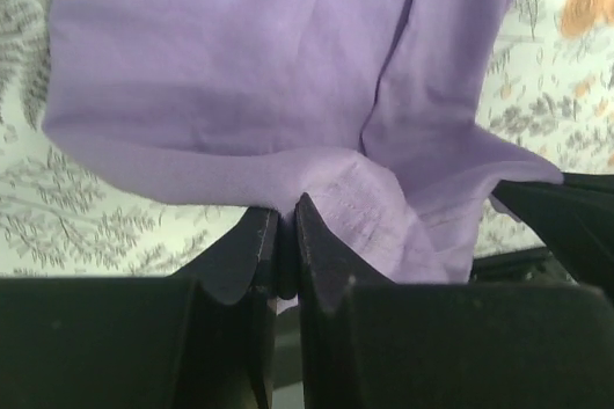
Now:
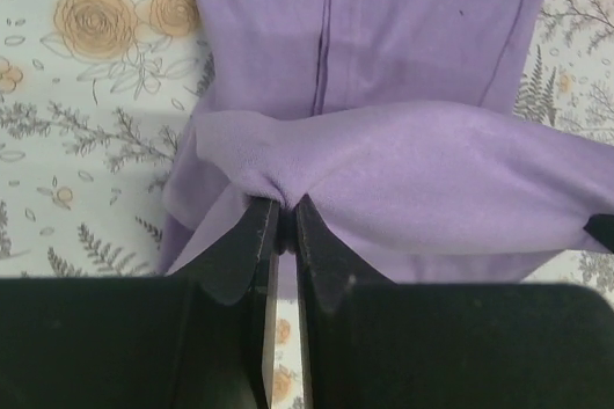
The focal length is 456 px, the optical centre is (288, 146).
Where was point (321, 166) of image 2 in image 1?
moved
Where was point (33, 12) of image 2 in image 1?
out of view
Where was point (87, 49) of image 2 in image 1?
out of view
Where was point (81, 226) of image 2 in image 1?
out of view
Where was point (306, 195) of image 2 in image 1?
moved
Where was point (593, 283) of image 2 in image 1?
out of view
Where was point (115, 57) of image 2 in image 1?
out of view
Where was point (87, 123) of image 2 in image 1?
out of view
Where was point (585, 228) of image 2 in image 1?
moved
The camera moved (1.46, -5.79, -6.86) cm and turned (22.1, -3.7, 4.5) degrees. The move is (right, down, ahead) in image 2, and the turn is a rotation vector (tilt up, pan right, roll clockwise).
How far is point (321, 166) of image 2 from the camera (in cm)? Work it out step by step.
Match in image 1: it moved, so can't triangulate
Estimated depth ≈ 14.4 cm
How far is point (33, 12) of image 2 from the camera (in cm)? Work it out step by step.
Match in image 1: out of view, so can't triangulate
Estimated depth ≈ 22.2 cm
